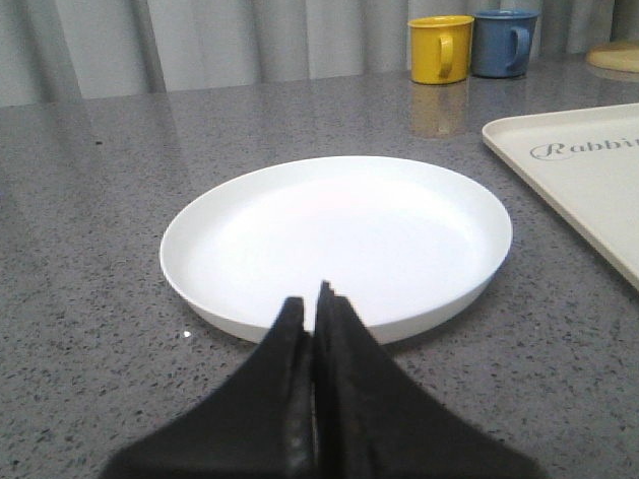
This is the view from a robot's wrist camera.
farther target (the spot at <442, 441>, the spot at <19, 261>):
the spot at <19, 261>
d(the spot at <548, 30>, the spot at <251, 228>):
57.5 centimetres
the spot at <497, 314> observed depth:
22.3 centimetres
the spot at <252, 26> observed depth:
64.8 centimetres
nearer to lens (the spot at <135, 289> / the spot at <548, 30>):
the spot at <135, 289>
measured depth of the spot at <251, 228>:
31.3 centimetres
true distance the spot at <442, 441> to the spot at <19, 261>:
31.0 centimetres
